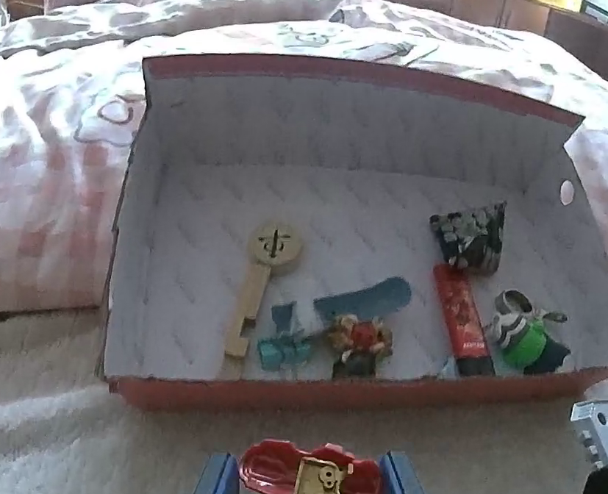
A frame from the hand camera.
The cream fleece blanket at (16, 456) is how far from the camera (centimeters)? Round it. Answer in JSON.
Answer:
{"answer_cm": 18}
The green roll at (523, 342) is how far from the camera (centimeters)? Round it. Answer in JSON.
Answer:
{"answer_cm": 22}
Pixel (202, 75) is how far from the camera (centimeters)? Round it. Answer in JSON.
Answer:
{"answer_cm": 24}
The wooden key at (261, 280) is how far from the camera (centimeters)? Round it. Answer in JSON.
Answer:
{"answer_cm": 25}
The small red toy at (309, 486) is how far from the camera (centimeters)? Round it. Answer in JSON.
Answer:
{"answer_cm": 11}
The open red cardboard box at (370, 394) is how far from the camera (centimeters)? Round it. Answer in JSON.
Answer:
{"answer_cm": 19}
